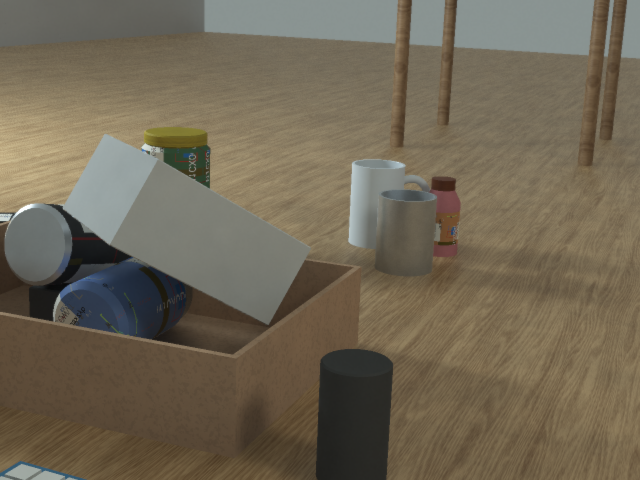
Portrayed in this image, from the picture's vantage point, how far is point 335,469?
26.37 inches

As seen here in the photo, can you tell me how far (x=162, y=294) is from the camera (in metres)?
0.892

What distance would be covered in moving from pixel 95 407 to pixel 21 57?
3.266m

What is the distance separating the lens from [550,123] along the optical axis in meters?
2.529

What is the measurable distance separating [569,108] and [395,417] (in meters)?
2.223

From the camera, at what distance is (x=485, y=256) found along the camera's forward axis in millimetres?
1271

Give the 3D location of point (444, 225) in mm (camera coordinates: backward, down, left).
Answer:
(-1250, -18, -154)

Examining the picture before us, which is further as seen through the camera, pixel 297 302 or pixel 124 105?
pixel 124 105

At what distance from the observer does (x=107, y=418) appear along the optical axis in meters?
0.749

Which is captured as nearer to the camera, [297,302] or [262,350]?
[262,350]

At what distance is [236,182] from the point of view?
65.44 inches

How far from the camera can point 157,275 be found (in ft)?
2.952

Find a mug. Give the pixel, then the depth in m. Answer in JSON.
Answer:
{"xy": [405, 232], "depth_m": 1.158}

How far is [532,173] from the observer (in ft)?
6.054

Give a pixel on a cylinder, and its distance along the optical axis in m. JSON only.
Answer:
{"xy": [354, 415], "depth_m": 0.657}

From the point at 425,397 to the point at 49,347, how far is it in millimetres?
303

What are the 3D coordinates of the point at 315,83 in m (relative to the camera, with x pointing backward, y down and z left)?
(-3.261, -0.504, 0.014)

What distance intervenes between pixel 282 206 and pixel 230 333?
1.856ft

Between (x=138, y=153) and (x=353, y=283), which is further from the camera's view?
(x=353, y=283)
